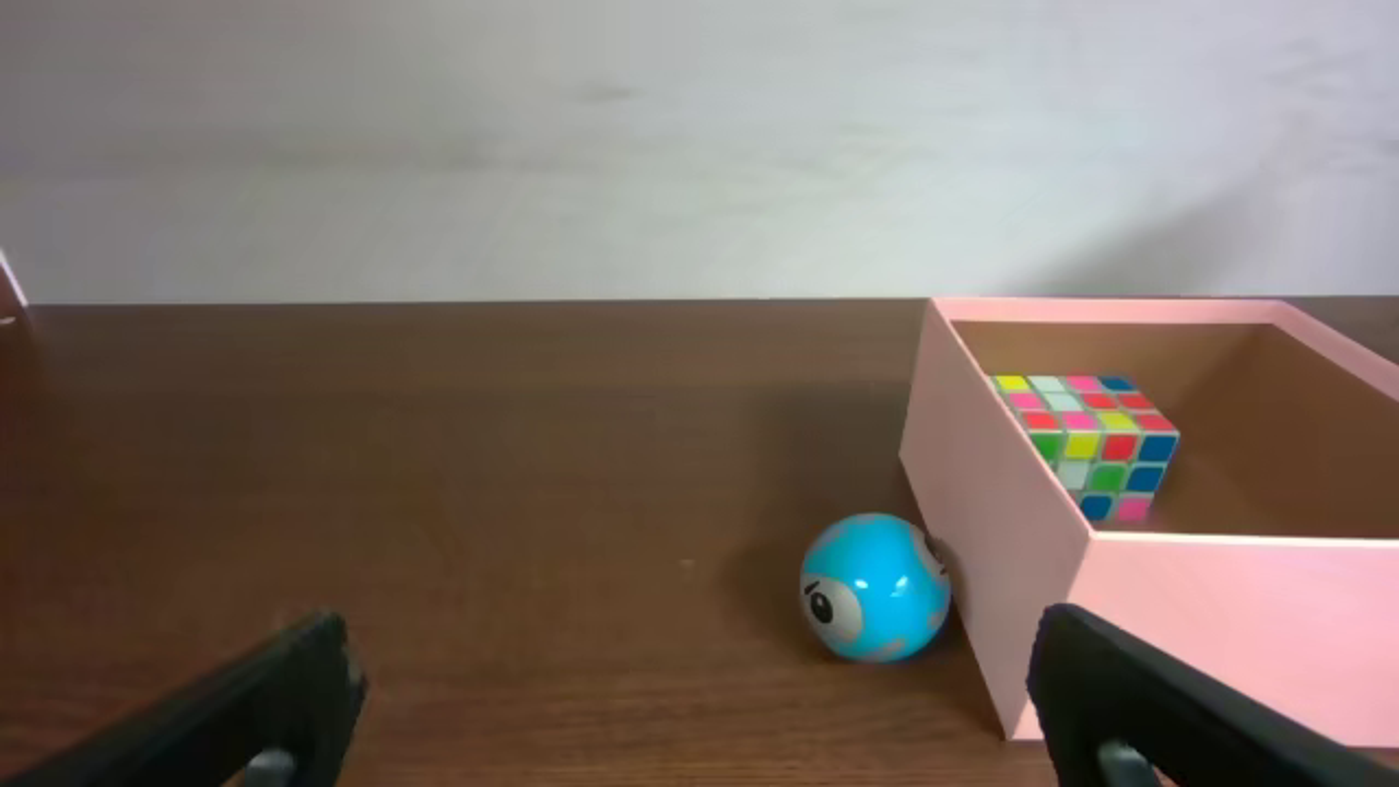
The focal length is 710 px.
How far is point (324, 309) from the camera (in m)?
0.60
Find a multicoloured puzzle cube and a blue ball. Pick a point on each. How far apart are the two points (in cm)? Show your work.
Multicoloured puzzle cube: at (1104, 438), depth ≈ 34.3 cm
Blue ball: at (877, 589), depth ≈ 26.5 cm
Gap in the image plane ≈ 14.0 cm
Depth gap = 34.3 − 26.5 = 7.8 cm
Total distance = √(gap in the image plane² + depth gap²) = √(14.0² + 7.8²) = 16.0 cm
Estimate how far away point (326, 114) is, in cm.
53.7
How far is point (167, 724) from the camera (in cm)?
6.4
